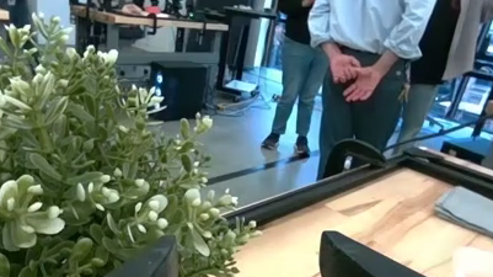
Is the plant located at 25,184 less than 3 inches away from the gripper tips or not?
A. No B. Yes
B

